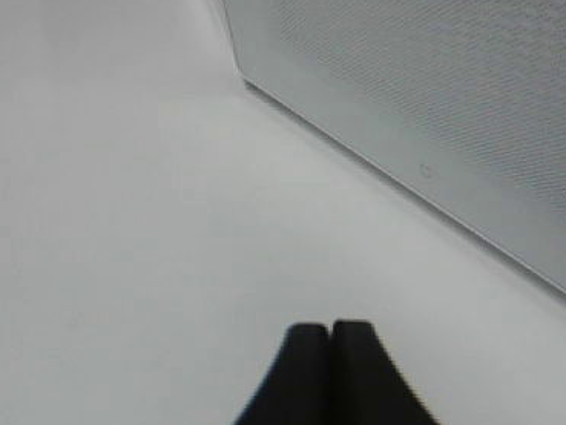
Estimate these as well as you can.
In terms of distance to the camera, which is greater: the spot at (57, 31) or the spot at (379, 62)?
A. the spot at (57, 31) B. the spot at (379, 62)

A

Where along the depth axis is the spot at (283, 125), counting from the camera?
A. 19.9 inches B. 35.3 inches

A

Work out which of the spot at (206, 247) and the spot at (398, 69) is closer to the camera.
A. the spot at (398, 69) B. the spot at (206, 247)

A

